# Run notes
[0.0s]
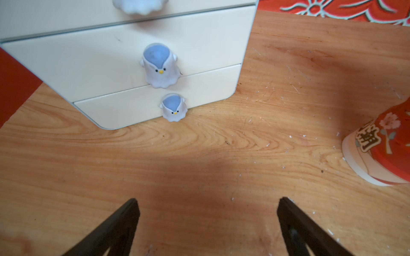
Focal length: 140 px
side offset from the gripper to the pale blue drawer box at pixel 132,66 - Left 62 mm.
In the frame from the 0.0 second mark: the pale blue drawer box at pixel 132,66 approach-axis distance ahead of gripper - 64 mm.
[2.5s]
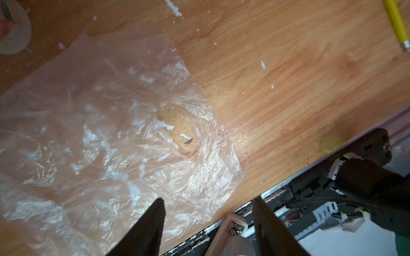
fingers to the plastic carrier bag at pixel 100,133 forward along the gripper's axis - 104 mm.
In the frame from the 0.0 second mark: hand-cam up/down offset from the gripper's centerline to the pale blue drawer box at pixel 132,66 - Up 74 mm.
